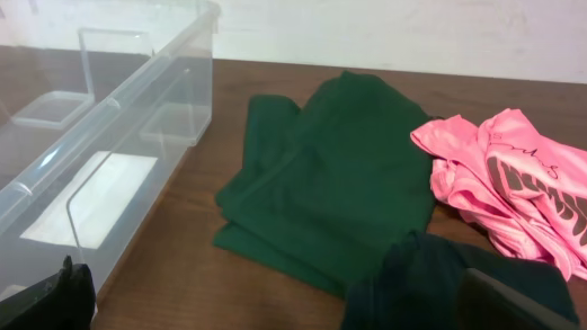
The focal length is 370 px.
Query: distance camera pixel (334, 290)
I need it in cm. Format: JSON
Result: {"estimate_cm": 27.2}
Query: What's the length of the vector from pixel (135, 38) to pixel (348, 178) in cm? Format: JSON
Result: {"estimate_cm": 30.0}
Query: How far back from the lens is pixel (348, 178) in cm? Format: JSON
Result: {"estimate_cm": 34.0}
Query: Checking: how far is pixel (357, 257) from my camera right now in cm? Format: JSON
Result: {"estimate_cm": 28.0}
